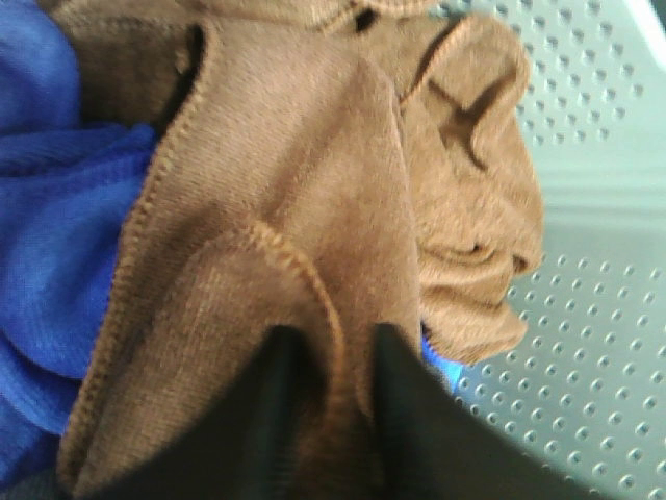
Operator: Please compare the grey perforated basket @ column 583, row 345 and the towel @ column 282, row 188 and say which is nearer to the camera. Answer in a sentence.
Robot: It looks like the towel is nearer.
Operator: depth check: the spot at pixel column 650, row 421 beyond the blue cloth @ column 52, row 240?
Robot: Yes.
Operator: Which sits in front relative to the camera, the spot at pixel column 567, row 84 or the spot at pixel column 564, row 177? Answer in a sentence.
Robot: It looks like the spot at pixel column 567, row 84 is nearer.
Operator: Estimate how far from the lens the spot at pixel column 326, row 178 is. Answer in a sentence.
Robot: It's about 6.2 inches away.
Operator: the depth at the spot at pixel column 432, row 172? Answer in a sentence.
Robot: I'd estimate 8.1 inches.
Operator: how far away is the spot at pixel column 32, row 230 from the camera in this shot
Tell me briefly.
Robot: Somewhere near 4.3 inches.
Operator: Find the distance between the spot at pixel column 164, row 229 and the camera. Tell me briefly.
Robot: 5.3 inches from the camera.
